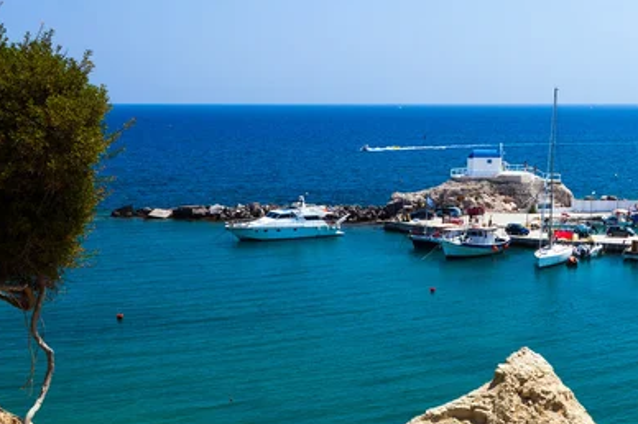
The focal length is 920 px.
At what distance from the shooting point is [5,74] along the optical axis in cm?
1070

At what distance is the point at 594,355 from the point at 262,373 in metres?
15.4

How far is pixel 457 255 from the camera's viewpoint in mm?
68837

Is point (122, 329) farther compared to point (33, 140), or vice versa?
point (122, 329)

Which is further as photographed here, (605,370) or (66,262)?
(605,370)

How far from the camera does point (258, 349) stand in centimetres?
4172

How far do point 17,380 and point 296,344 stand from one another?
1241 cm

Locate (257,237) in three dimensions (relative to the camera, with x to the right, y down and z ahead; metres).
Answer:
(-4.97, 2.08, 75.09)

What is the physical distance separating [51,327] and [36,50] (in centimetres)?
3622

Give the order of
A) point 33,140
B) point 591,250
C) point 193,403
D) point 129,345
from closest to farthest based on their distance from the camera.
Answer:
point 33,140 → point 193,403 → point 129,345 → point 591,250

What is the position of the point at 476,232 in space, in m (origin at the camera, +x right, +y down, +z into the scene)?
(12.08, 1.58, 70.34)

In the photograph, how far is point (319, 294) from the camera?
179 ft

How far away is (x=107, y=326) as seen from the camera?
150 ft

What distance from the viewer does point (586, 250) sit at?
68208mm

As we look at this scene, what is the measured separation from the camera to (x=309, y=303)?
5219cm

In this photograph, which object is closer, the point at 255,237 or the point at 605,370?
the point at 605,370

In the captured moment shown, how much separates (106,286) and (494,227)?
113 feet

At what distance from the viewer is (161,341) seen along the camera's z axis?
141 ft

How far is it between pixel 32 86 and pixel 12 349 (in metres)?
32.6

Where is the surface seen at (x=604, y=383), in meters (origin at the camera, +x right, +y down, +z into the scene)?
(11.58, 6.98, 36.65)

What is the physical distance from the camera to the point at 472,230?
70172 millimetres

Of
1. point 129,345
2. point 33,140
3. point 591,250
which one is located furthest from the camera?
point 591,250

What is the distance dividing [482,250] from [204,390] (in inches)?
1499
